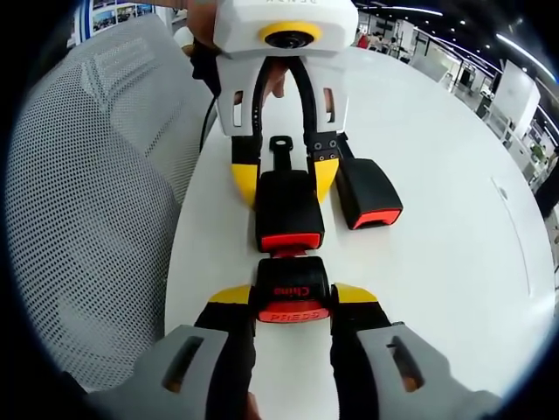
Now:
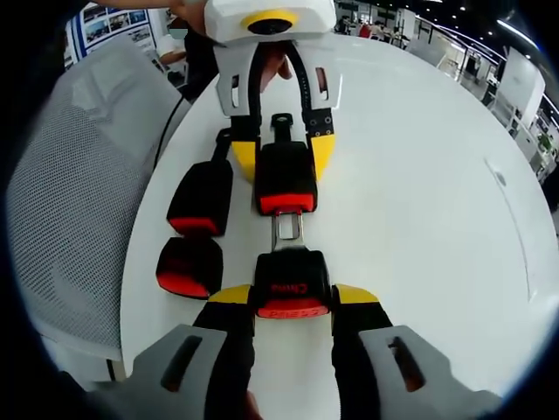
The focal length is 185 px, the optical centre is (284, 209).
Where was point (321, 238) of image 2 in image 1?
[397, 251]
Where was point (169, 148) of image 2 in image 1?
[210, 150]
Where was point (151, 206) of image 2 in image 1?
[202, 217]
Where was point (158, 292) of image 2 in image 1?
hidden
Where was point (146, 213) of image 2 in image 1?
[195, 226]
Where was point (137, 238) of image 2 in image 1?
[187, 257]
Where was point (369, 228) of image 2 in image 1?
[425, 241]
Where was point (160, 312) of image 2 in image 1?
hidden
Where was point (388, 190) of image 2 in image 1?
[432, 209]
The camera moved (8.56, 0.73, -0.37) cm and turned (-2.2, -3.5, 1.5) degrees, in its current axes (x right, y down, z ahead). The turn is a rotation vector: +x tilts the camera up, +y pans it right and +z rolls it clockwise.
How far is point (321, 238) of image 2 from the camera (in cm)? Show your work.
Match in image 1: (397, 251)
Lens distortion: too large to triangulate
Depth ≈ 14.7 cm
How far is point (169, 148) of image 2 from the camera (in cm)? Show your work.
Match in image 1: (210, 150)
Lens distortion: too large to triangulate
Depth ≈ 22.9 cm
